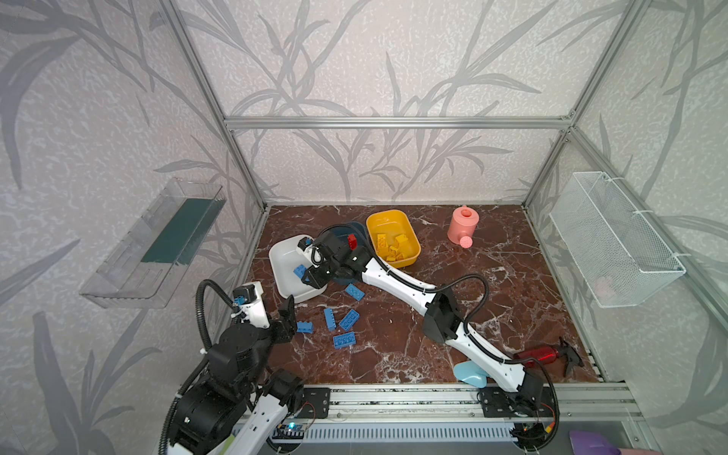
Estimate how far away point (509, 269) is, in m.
1.021
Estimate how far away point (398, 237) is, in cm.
108.5
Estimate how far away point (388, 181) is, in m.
1.193
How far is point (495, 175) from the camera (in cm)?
117.4
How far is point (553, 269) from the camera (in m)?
1.069
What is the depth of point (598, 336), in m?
0.880
